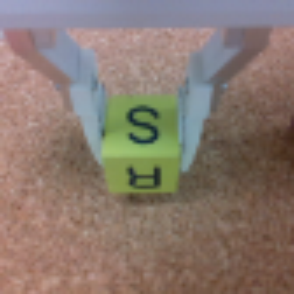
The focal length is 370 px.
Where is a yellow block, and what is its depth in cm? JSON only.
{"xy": [141, 152], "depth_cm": 16.8}
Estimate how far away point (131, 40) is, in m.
0.27
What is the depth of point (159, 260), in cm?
17.6
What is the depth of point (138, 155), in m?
0.17
